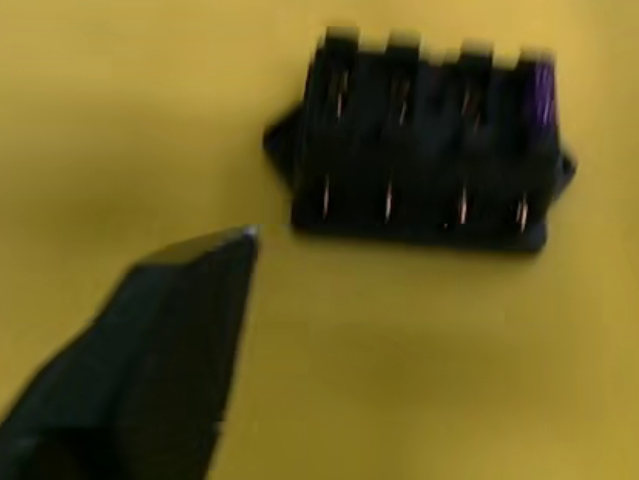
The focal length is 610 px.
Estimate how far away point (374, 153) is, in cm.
13.4
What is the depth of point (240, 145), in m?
0.157
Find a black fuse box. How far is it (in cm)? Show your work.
Position in the image: (408, 145)
Edge pixels: (411, 241), (429, 57)
Span in pixels = sqrt((429 - 411)^2 + (241 - 57)^2) = 185 px
True span ≈ 4.4 cm
Distance = focal length * true span / span in pixels = 610 * 4.4 / 185 = 14.5 cm
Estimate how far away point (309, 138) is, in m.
0.132
